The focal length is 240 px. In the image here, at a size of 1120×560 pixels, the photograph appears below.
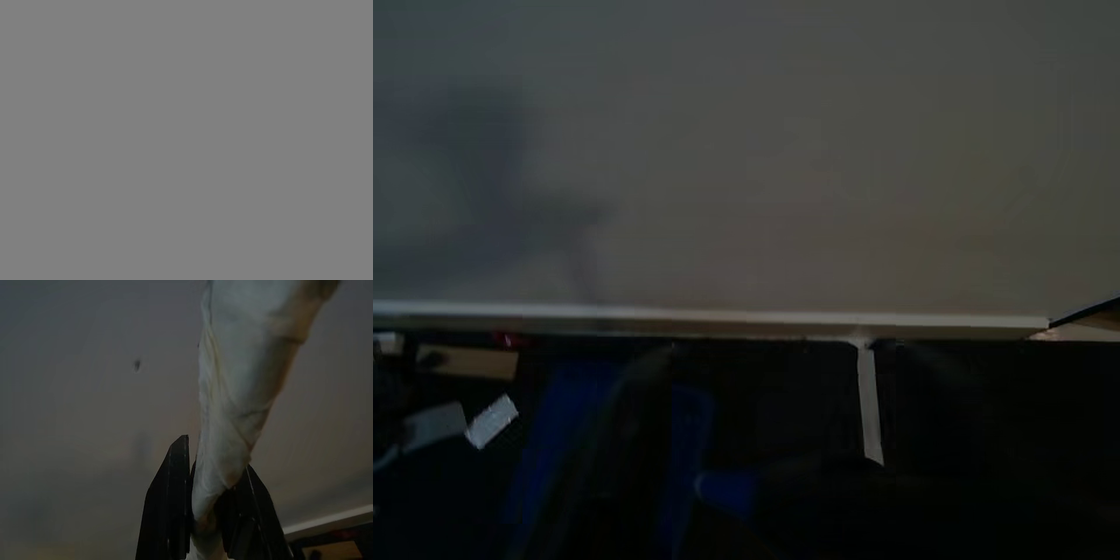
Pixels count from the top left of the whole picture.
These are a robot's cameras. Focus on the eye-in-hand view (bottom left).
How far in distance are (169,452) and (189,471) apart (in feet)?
0.047

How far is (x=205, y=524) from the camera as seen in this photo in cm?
7.3

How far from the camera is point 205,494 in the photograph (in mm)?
67

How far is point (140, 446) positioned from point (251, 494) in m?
0.306

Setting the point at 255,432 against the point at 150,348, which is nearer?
the point at 255,432

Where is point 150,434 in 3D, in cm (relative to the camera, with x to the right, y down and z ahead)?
(-5.8, 2.4, 34.8)

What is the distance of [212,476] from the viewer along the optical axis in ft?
0.215

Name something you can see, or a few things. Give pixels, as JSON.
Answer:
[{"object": "white broom handle", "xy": [245, 385]}]

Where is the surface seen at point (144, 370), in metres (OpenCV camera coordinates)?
(-0.054, -0.057, 0.283)

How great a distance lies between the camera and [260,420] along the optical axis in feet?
0.211

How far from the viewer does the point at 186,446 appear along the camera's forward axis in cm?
9.1

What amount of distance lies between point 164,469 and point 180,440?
20 mm

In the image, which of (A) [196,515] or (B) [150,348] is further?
(B) [150,348]

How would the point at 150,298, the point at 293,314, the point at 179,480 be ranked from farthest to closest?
the point at 150,298 → the point at 179,480 → the point at 293,314

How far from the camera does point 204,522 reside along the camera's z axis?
0.072 metres

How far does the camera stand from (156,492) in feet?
0.242

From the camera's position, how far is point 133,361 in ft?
0.900
